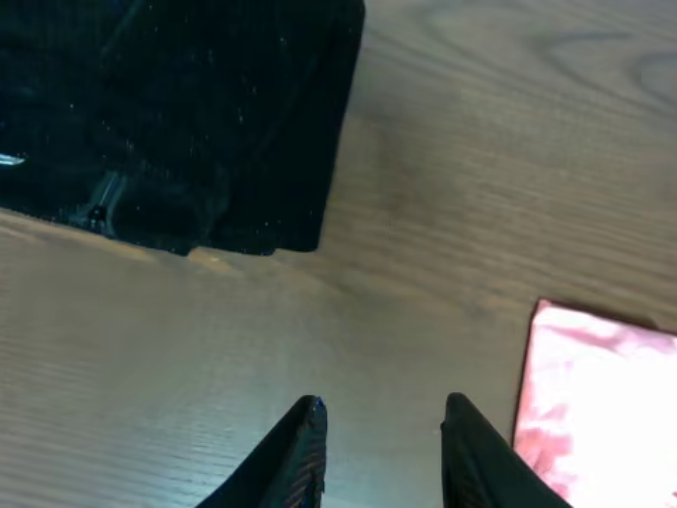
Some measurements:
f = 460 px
- Relative to the gripper, is the pink cloth seen at x=663, y=422 on the left? True or false?
- False
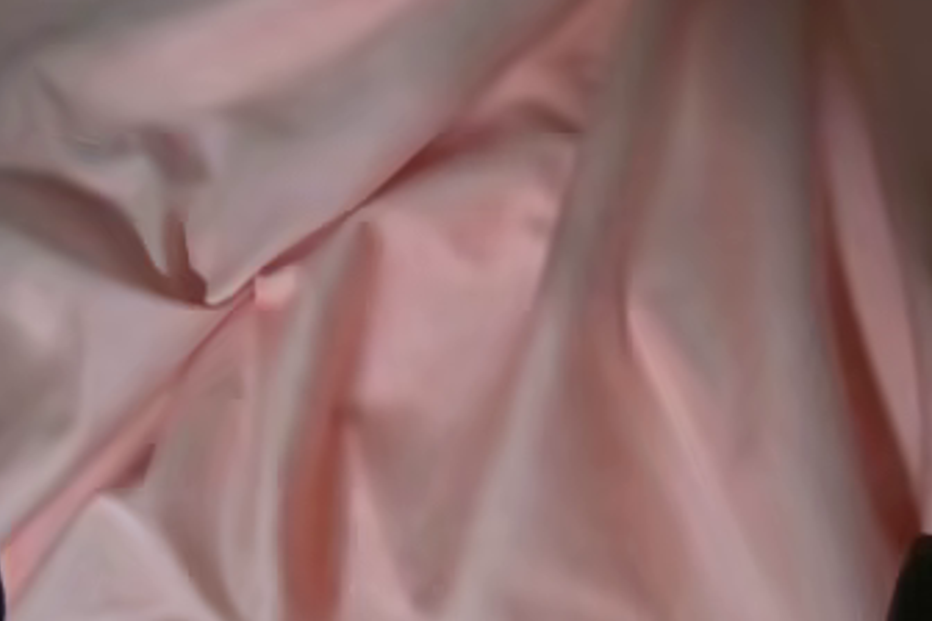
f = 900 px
- Relative to the gripper, is the pink cloth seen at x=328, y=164 on the left? True or false?
- True
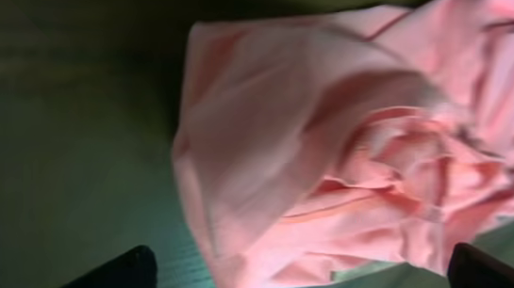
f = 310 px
- Relative to the gripper, is the pink cloth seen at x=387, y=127 on the left? True or false?
- False
